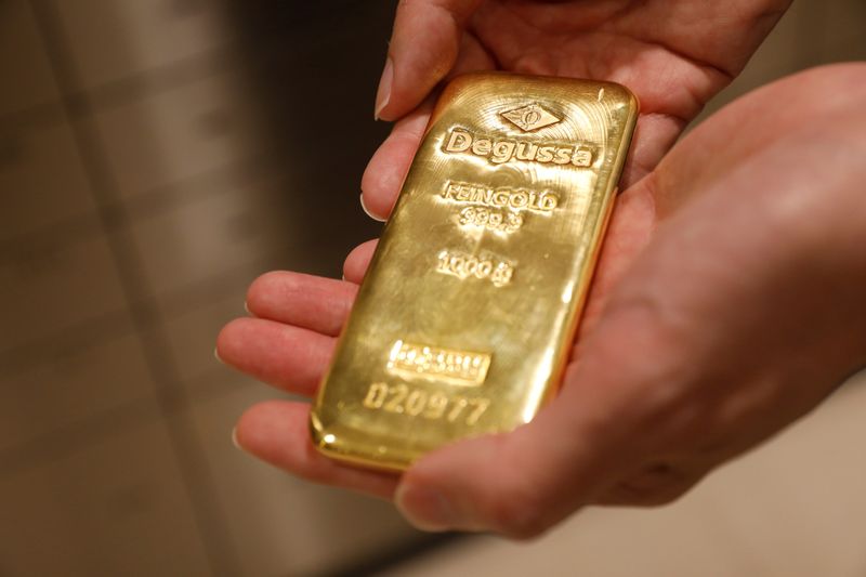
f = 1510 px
[request] What width must the gripper clear to close on the rectangular gold ingot, in m? Just the number.
[reply] 0.053
[request] How long is the diamond shaped logo in actual size, in m? Just the number.
[reply] 0.016
[request] How long is it, the rectangular gold ingot, in m? Just the number.
[reply] 0.107
[request] Which one's nearer, the diamond shaped logo or the serial number 020977?
[reply] serial number 020977
[request] From the image, estimate how long the serial number 020977 really is. Use m. Just the number.
[reply] 0.028
